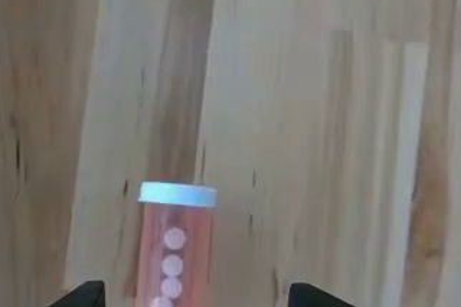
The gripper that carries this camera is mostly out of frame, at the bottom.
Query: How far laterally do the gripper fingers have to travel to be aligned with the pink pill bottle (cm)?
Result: left by 0.6 cm
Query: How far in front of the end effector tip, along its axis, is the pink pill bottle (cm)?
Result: 6.6 cm
